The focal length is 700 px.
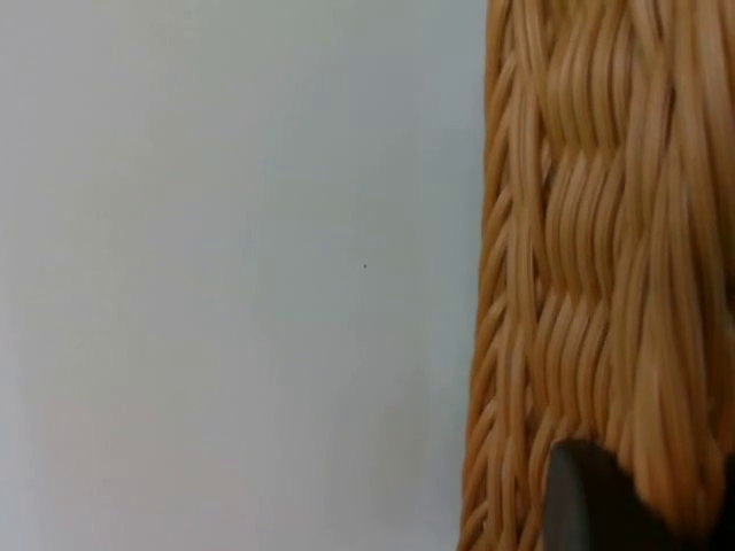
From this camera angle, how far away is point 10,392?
196mm

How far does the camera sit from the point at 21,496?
20.1cm

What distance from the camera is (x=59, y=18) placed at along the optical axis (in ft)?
0.612

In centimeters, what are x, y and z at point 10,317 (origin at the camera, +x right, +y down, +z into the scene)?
(-9.8, 0.8, 19.3)

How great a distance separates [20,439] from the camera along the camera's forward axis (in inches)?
7.83

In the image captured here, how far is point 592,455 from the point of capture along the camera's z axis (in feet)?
0.345

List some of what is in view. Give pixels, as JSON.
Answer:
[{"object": "woven wall", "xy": [597, 230]}]

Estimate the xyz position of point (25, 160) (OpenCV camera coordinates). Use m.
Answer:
(-0.091, -0.034, 0.188)

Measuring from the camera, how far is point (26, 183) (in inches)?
7.42

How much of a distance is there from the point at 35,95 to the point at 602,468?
0.166 metres

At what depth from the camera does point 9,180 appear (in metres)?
0.187

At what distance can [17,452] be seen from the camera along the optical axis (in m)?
0.199
